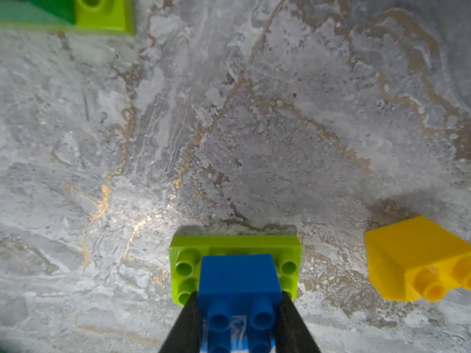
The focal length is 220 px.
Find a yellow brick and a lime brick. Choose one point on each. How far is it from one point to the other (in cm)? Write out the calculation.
Yellow brick: pixel (412, 260), depth ≈ 9.3 cm
Lime brick: pixel (231, 243), depth ≈ 10.5 cm
Difference across the image ≈ 7.8 cm
Depth difference = 10.5 - 9.3 = 1.2 cm
Total distance = sqrt(difference across the image^2 + depth difference^2) = sqrt(7.8^2 + 1.2^2) = 7.9 cm
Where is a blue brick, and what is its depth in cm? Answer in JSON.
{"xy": [238, 279], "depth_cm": 8.6}
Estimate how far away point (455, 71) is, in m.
0.10
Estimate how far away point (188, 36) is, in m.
0.09
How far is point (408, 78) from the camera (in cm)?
9.5
